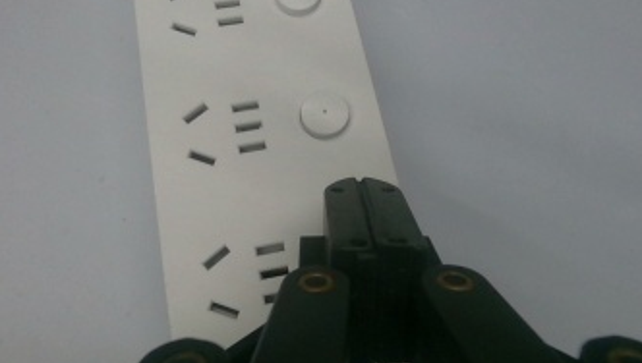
**Question:** depth from camera for the spot at (505, 174)
(A) 4.9 centimetres
(B) 8.8 centimetres
(C) 15.7 centimetres
**Answer:** (C)

**Question:** Any idea how far the spot at (470, 352) is from the spot at (74, 66)?
(A) 8.8 centimetres
(B) 16.4 centimetres
(C) 30.4 centimetres
**Answer:** (B)

**Question:** The spot at (74, 66) is how far from the camera?
(A) 24.2 centimetres
(B) 15.5 centimetres
(C) 10.0 centimetres
**Answer:** (B)

**Question:** the camera and the spot at (171, 294) more than 20 centimetres apart?
(A) No
(B) Yes
**Answer:** (A)

